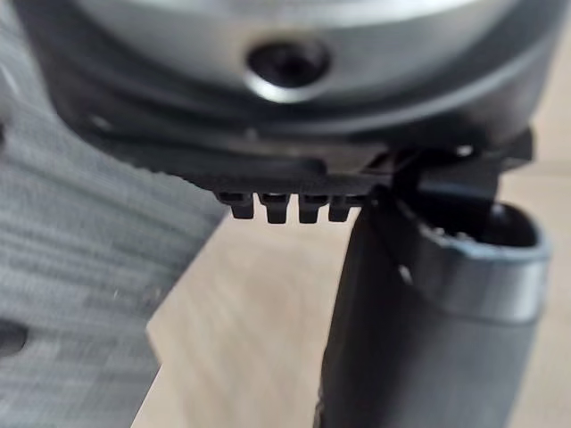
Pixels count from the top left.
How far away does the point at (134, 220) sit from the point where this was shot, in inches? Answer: I'd say 22.5 inches.
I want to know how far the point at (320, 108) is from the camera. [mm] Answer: It's about 49 millimetres away.
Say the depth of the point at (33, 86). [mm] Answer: I'd estimate 423 millimetres.
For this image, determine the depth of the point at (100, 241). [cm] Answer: Approximately 54.0 centimetres.
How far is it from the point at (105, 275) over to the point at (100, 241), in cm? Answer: Close to 7.7 centimetres.
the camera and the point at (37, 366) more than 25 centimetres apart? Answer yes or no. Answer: Yes.
